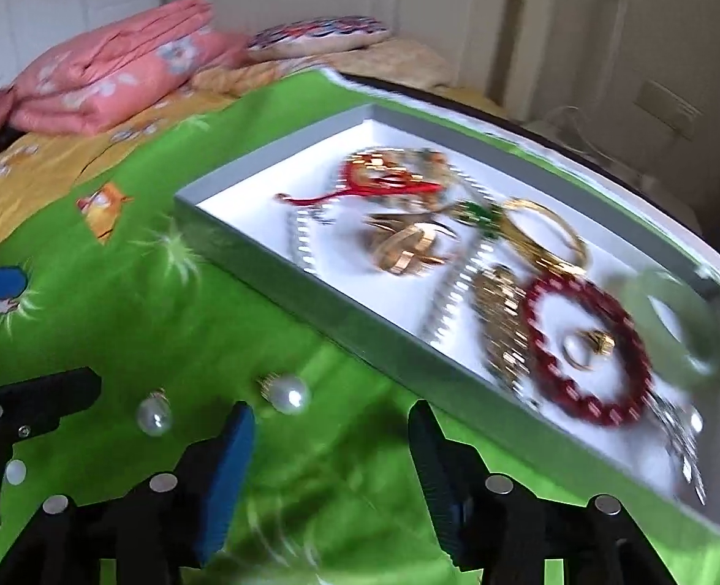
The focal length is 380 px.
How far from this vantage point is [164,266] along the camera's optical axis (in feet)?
0.555

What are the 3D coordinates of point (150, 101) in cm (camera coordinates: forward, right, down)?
(79.8, -54.1, -52.3)

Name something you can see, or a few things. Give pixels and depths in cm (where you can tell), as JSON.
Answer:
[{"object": "gold bangle", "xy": [543, 232]}, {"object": "pale green bangle", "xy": [665, 319]}, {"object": "white floor", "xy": [230, 203], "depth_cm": 19.1}, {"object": "red bead bracelet", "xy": [583, 344]}]

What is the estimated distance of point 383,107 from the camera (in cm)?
25.7

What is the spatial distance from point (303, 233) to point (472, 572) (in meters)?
0.163

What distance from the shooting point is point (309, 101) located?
1.080 ft

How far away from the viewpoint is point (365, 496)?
10.8 centimetres

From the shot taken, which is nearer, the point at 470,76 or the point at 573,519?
the point at 573,519

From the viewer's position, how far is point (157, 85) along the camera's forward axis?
0.788 metres

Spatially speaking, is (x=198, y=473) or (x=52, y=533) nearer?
(x=52, y=533)

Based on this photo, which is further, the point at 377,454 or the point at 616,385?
the point at 616,385

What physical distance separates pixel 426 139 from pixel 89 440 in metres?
0.267

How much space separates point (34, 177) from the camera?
1.918ft

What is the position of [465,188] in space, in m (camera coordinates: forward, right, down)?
(0.230, 0.068, -0.067)

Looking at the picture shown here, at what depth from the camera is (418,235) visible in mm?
178

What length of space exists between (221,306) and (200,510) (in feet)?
0.349

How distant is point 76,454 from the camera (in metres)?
0.103

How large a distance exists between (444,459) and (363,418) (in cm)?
4.7
